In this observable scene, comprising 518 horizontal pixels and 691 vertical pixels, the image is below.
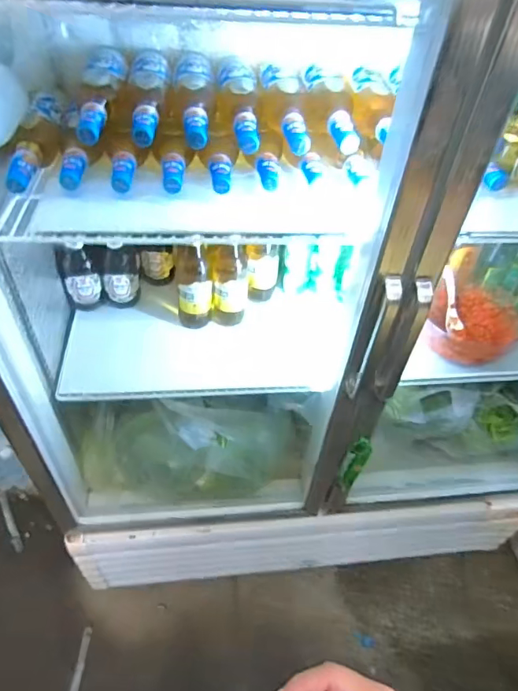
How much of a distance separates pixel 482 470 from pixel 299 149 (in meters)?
1.023

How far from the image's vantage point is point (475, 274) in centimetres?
100.7

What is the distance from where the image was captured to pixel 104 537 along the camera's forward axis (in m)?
1.063

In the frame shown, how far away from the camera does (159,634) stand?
1286 millimetres

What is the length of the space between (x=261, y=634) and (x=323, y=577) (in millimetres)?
233

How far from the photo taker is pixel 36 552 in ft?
4.552

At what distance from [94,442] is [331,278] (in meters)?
0.664

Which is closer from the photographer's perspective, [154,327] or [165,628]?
[154,327]

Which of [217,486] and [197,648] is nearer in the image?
[217,486]

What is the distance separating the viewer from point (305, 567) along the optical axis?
1338 mm

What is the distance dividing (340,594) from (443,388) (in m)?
0.753

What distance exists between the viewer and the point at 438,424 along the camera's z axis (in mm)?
1027

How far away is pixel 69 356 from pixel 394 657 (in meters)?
1.121

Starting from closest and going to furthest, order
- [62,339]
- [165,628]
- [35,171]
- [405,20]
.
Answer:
[405,20] → [35,171] → [62,339] → [165,628]

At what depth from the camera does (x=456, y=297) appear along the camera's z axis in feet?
3.342

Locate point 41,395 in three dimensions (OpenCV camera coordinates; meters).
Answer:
(-0.367, 0.084, 0.792)

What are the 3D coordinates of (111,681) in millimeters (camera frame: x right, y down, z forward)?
(-380, 866, 1207)

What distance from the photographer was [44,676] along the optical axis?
1179 mm

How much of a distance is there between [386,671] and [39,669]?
0.886m

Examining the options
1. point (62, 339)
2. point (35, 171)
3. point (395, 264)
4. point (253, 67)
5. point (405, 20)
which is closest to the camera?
point (405, 20)

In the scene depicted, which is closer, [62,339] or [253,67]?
[253,67]

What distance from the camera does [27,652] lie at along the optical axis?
120.9 centimetres

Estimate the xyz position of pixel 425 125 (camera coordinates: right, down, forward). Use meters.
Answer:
(0.166, -0.219, 0.467)
